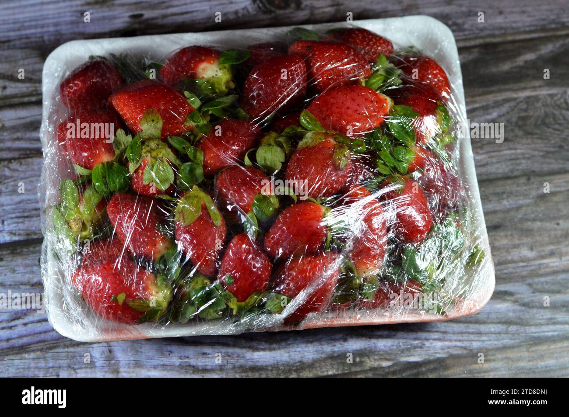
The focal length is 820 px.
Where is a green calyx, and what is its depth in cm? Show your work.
Location: (77, 210)
Edges: (73, 237), (74, 183)
Size in the image = √((74 - 73)² + (237 - 183)²) = 54 px
True size ≈ 2.5 cm
Distance from the camera = focal length × true size / size in the image = 820 × 2.5 / 54 = 38.0 cm
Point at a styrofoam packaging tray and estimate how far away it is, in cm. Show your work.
Location: (170, 43)
Edges: (43, 213), (466, 138)
Size in the image = √((466 - 43)² + (213 - 138)²) = 430 px
True size ≈ 22.8 cm
Distance from the camera = focal length × true size / size in the image = 820 × 22.8 / 430 = 43.5 cm
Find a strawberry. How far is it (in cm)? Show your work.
Location: (119, 285)
Edges: (82, 262), (161, 312)
Size in the image = √((161 - 82)² + (312 - 262)²) = 93 px
True size ≈ 4.5 cm
Distance from the camera = focal length × true size / size in the image = 820 × 4.5 / 93 = 39.7 cm
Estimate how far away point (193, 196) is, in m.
0.377
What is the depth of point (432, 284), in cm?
40.9
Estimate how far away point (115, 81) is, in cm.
42.0
